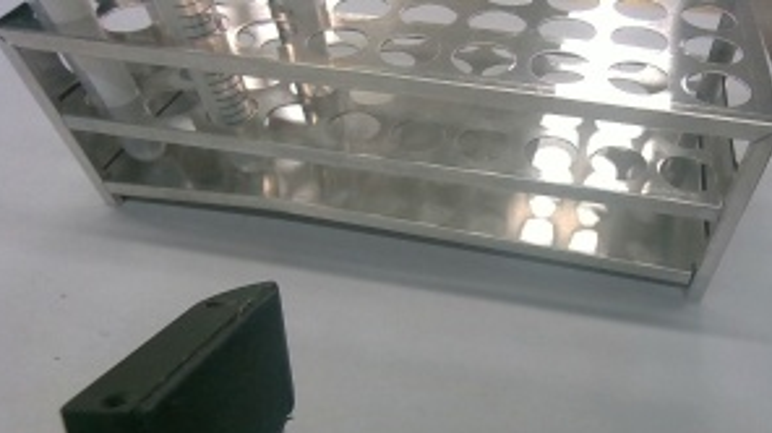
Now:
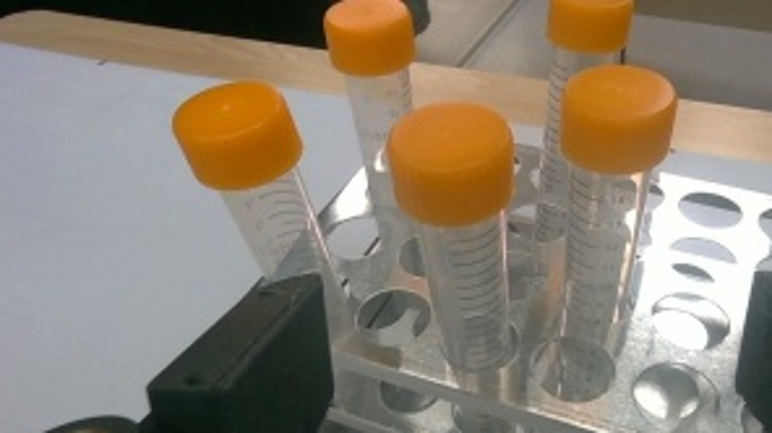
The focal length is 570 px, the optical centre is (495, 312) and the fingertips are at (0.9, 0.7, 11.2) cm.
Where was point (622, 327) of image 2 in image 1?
[324, 17]
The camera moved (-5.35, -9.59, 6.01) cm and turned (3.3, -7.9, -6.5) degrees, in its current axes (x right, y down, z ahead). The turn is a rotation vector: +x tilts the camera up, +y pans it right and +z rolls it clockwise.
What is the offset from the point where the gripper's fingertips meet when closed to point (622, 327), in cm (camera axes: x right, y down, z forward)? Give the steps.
Same point in image 1: (324, 17)
Lens distortion: small
With the camera's turn undone = (324, 17) rotated by (-3.3, 7.9, 6.5) degrees = (441, 53)
Shift in y = 53 - 327 = -274 px
Pixels from centre = 53 - 312 = -259 px
Depth = (focal length * move down - pixels from centre * move ahead) / shift = (570 * (-9.59) - (-259) * 6.01) / (-274) = (-5466.3 - (-1556.59)) / (-274) = -3909.71 / (-274) = 14.3 cm
Right of the camera = (x - centre x) * depth / focal length = (622 - 495) * 14.3 / 570 = 3.2 cm
Down from the camera = (y - centre y) * depth / focal length = (327 - 312) * 14.3 / 570 = 0.4 cm
Offset = (right, down, depth) - fingertips = (3.2, 0.4, 14.3) - (0.9, 0.7, 11.2) = (2.3, -0.3, 3.1) cm
Between the fingers? no
